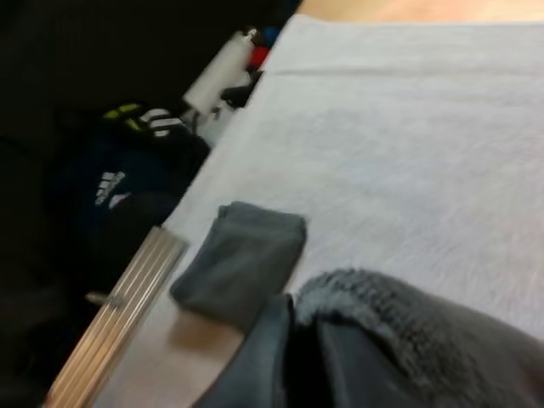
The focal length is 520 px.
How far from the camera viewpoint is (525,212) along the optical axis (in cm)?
50.5

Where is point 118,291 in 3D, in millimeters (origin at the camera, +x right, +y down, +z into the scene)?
(-230, 115, 749)

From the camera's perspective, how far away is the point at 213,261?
2.130 feet

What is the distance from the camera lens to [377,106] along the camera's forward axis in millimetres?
680

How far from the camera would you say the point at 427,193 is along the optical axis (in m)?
0.574

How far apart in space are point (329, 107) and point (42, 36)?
54.1 cm

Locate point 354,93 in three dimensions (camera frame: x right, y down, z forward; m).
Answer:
(0.106, -0.164, 0.717)

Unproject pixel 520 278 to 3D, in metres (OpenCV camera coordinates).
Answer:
(0.221, 0.060, 0.475)

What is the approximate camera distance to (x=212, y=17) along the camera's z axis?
104.9cm

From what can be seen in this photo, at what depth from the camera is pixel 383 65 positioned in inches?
28.13

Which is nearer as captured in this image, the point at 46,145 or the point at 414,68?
the point at 414,68

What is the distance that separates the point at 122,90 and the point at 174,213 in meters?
0.381

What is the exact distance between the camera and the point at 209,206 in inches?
29.99

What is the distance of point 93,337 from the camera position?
73.1 cm

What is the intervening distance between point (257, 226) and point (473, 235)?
0.247m

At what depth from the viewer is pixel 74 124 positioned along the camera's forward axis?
1030 mm

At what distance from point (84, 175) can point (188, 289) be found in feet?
1.802

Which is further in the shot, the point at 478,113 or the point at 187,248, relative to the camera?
the point at 187,248

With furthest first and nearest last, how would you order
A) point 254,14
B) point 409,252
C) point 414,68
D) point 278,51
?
point 254,14 > point 278,51 > point 414,68 > point 409,252

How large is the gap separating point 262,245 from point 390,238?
15.0cm

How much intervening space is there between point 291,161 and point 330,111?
0.292 feet

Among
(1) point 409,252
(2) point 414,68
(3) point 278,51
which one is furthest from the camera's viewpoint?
(3) point 278,51
